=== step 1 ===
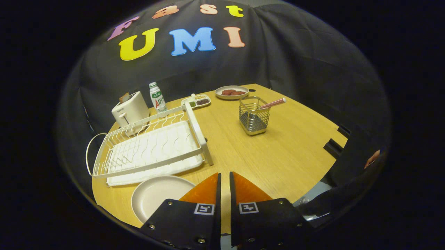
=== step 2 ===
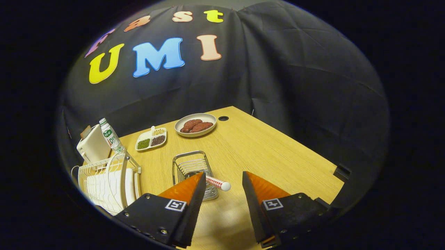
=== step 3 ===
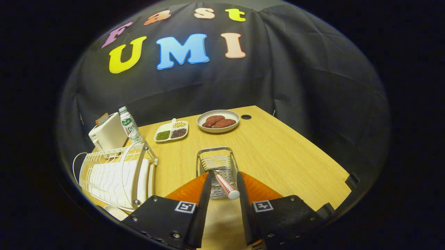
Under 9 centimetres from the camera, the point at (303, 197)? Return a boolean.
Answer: False
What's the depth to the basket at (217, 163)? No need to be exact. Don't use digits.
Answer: Thirty centimetres.
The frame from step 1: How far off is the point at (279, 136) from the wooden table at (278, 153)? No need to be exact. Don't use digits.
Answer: Eight centimetres.
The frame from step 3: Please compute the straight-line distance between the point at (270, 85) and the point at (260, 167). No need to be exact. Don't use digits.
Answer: Eighty-three centimetres.
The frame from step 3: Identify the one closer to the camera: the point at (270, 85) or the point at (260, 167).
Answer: The point at (260, 167).
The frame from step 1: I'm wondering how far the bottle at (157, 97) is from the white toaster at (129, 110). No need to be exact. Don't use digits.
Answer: Fourteen centimetres.
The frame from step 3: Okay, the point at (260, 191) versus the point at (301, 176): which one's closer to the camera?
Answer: The point at (260, 191).
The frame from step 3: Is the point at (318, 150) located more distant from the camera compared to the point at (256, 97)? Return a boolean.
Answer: False
